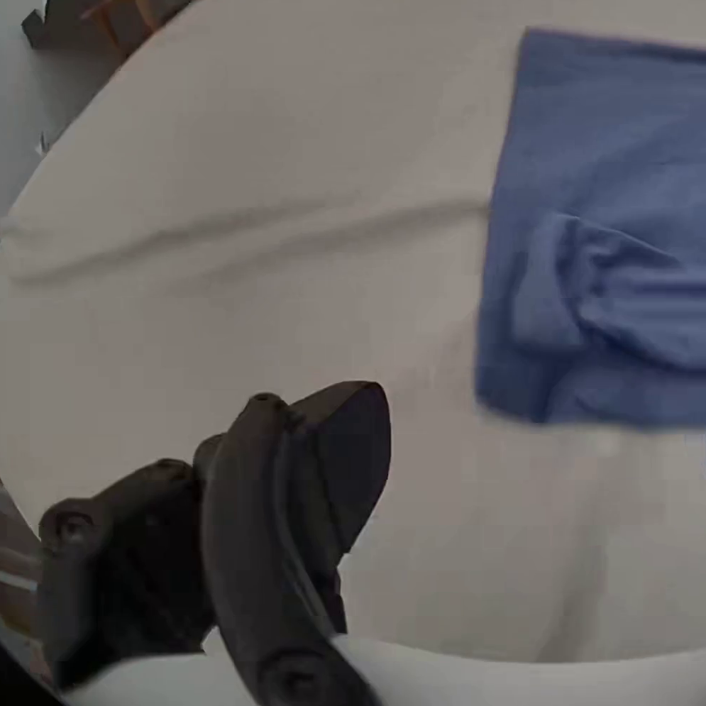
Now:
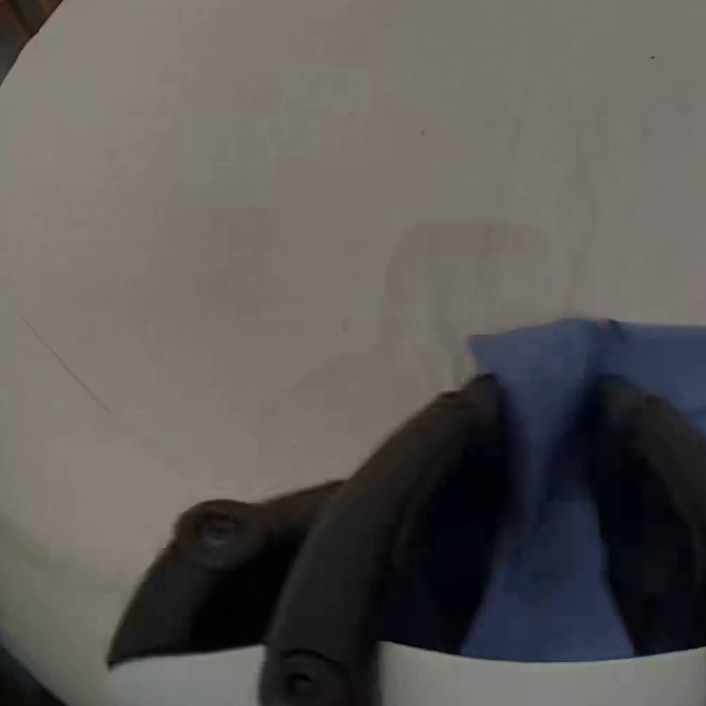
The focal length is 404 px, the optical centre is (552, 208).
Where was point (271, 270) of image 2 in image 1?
[461, 97]
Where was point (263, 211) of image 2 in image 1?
[453, 83]
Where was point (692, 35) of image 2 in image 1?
[640, 30]
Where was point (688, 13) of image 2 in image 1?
[640, 22]
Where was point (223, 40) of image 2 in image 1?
[401, 31]
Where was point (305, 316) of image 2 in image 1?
[479, 107]
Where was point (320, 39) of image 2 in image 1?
[463, 32]
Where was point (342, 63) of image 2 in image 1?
[478, 41]
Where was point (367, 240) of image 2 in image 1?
[503, 88]
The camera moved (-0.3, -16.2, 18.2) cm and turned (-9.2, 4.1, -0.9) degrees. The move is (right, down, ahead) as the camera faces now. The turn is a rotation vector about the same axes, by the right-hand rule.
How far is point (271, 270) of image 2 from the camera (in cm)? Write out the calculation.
Match in image 1: (461, 97)
Lens distortion: too large to triangulate
Estimated depth ≈ 11.1 cm
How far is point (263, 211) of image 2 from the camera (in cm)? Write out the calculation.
Match in image 1: (453, 83)
Lens distortion: too large to triangulate
Estimated depth ≈ 12.1 cm
